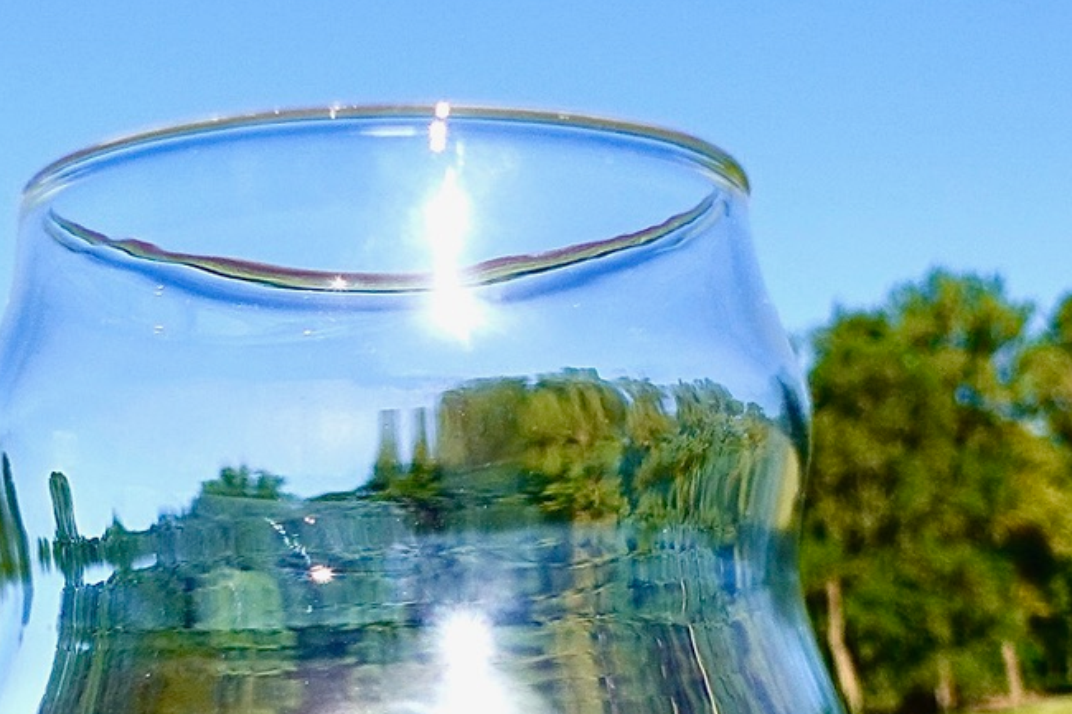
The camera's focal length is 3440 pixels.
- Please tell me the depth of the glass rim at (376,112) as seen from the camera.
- 28.2 centimetres
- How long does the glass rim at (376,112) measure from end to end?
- 6.0 centimetres
